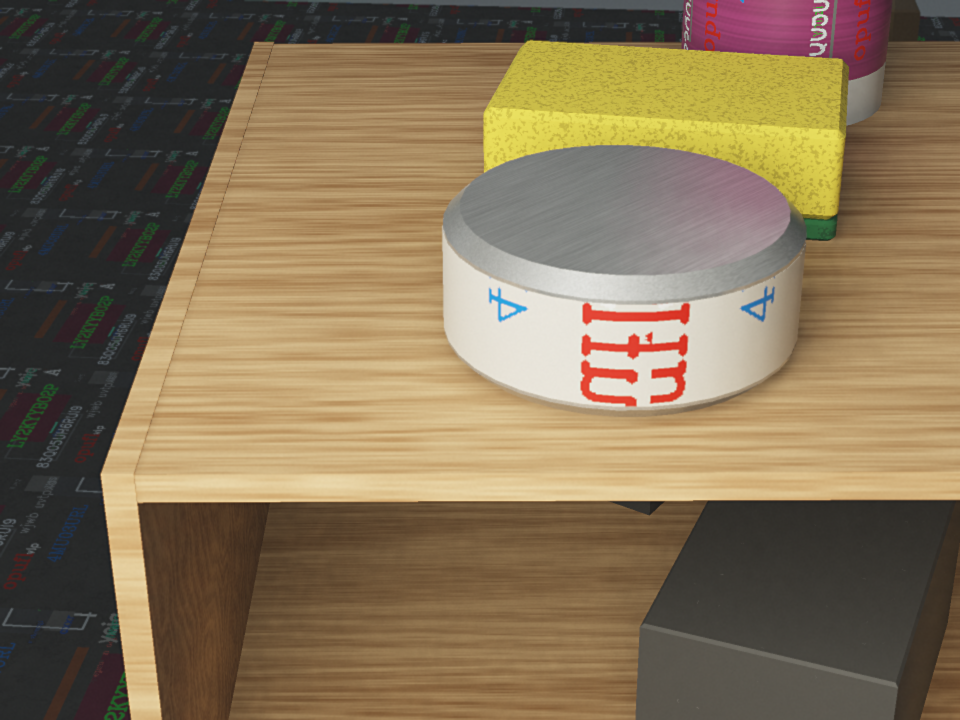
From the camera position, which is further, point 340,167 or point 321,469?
point 340,167

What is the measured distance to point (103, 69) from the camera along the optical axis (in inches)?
179.49

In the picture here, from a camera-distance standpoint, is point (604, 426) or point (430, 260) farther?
point (430, 260)

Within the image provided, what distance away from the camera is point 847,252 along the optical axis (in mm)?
471

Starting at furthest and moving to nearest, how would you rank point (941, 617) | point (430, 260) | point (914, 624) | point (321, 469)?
point (941, 617), point (430, 260), point (914, 624), point (321, 469)

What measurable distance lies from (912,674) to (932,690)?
0.08 meters

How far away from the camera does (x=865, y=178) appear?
1.696 ft

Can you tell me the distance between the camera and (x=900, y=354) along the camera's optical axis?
0.42 metres

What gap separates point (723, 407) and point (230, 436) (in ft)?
0.36

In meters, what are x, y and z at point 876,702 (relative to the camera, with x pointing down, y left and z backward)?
(0.082, -0.095, -0.421)

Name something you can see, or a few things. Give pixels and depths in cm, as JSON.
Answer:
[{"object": "can", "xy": [622, 279], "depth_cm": 37.8}]

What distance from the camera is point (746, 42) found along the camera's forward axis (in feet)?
1.78

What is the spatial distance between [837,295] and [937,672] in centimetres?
14.4

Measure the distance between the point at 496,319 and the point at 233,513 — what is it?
16.1cm

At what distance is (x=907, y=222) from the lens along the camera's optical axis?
489 mm

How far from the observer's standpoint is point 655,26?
15.948 ft

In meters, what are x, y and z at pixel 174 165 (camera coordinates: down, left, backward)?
(-0.439, 0.689, -3.974)

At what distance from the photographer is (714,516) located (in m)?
0.48
